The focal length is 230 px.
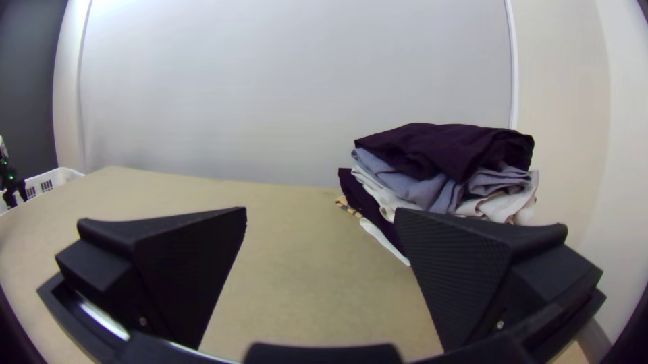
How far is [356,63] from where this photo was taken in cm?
58.4

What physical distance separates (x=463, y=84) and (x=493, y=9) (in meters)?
0.308

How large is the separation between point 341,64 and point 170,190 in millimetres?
560

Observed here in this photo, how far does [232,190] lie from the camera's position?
53.0 centimetres

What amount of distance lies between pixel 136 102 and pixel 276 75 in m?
0.585

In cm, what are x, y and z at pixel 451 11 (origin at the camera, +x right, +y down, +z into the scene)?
(37.4, -42.1, 51.0)

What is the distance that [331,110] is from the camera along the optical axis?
621 mm

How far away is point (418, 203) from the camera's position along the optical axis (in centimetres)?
25.9

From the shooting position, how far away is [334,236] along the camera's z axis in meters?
0.353

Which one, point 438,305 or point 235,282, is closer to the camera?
point 438,305

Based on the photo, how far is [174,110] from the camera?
654 millimetres

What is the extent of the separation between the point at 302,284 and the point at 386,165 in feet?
0.750

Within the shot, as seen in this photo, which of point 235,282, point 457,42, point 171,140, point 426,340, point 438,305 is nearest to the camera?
point 438,305

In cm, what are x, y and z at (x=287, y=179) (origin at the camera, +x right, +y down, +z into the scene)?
(-10.7, 7.3, 67.2)

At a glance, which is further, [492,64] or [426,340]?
[492,64]

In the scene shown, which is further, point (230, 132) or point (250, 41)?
point (230, 132)

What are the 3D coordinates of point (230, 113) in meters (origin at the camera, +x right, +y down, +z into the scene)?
(-0.280, -0.123, 0.645)

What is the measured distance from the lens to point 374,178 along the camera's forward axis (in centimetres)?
39.4

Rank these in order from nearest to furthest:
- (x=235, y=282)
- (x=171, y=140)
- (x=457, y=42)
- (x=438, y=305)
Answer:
1. (x=438, y=305)
2. (x=235, y=282)
3. (x=457, y=42)
4. (x=171, y=140)

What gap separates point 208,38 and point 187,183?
44.4cm

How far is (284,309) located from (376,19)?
662 mm

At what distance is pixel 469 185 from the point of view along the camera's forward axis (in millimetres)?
217

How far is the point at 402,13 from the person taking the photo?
20.95 inches
